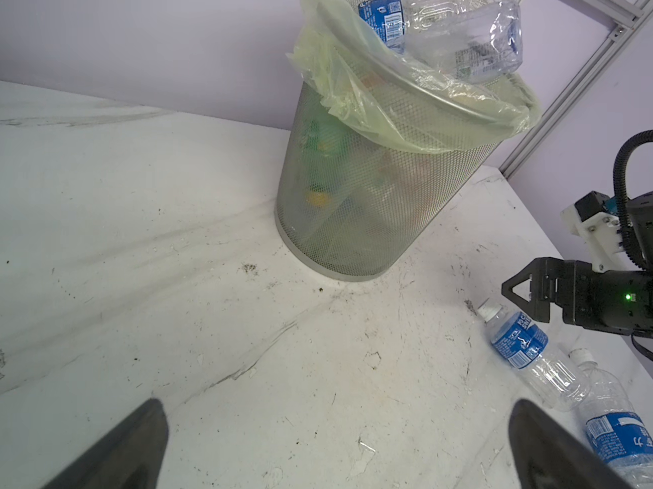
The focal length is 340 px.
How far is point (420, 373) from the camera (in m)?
0.443
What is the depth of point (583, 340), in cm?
60.6
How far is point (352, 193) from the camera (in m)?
0.381
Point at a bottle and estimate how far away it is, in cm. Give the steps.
Pixel: (616, 431)
Opposite edges: (586, 435), (633, 409)
Size in pixels = √((633 - 586)² + (435 - 409)²) = 54 px
Real size ≈ 6.8 cm
Depth = focal length · real size / size in pixels = 340 · 6.8 / 54 = 42.8 cm
